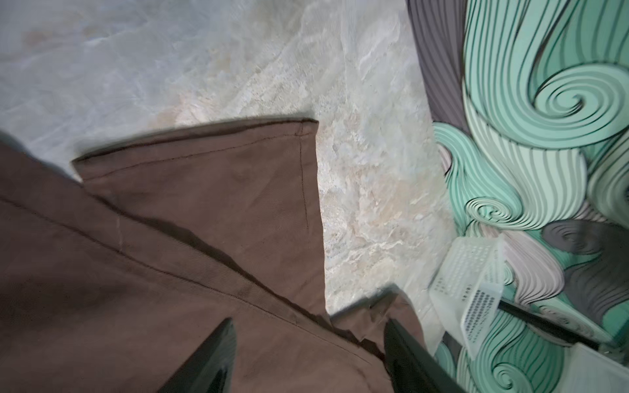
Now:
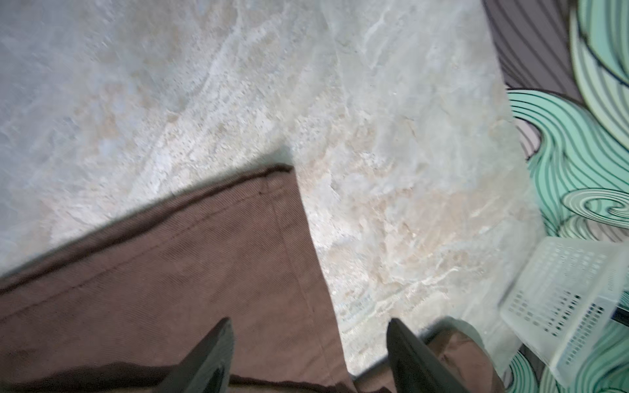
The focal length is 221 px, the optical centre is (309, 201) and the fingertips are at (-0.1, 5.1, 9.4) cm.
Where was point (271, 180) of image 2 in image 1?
[305, 126]
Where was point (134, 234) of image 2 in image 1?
[224, 133]
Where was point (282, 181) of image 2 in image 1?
[311, 129]
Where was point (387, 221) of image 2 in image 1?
[362, 186]
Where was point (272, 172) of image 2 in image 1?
[306, 121]
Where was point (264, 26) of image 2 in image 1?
[312, 37]
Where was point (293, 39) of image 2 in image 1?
[325, 49]
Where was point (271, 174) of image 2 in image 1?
[305, 122]
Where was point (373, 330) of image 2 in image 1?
[345, 275]
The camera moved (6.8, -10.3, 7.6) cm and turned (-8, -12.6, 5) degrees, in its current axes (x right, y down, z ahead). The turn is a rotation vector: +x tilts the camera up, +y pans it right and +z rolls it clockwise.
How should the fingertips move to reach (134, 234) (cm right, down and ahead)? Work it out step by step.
In image 1: (224, 133)
Lens distortion: small
Corrected for the turn = (224, 133) rotated by (8, 12.6, -5) degrees = (267, 109)
Shift in x = 267 - 134 = 133 px
Pixels from centre = 267 - 309 = -42 px
Depth = (focal length * move right - pixels from centre * move ahead) / shift = (221 * 6.8 - (-42) * 7.6) / 133 = (1502.8 - (-319.2)) / 133 = 1822 / 133 = 13.7 cm
Right of the camera ≈ -10.9 cm
Down from the camera ≈ 1.9 cm
From the fingertips = (right, down, depth) - fingertips = (-10.9, 1.9, 13.7) - (-0.1, 5.1, 9.4) = (-10.8, -3.2, 4.3) cm
Would closing now pinch that exact spot? no
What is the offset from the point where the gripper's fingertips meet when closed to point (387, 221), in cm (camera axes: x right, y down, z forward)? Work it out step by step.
In image 1: (362, 186)
Lens distortion: small
Corrected for the turn = (362, 186) rotated by (8, 12.6, -5) degrees = (416, 144)
Shift in y = 144 - 221 = -77 px
Pixels from centre = 144 - 201 = -57 px
Depth = (focal length * move down - pixels from centre * move ahead) / shift = (221 * (-10.3) - (-57) * 7.6) / (-77) = (-2276.3 - (-433.2)) / (-77) = -1843.1 / (-77) = 23.9 cm
Right of the camera ≈ 8.5 cm
Down from the camera ≈ 2.0 cm
From the fingertips = (right, down, depth) - fingertips = (8.5, 2.0, 23.9) - (-0.1, 5.1, 9.4) = (8.6, -3.1, 14.5) cm
Would closing now pinch that exact spot? no
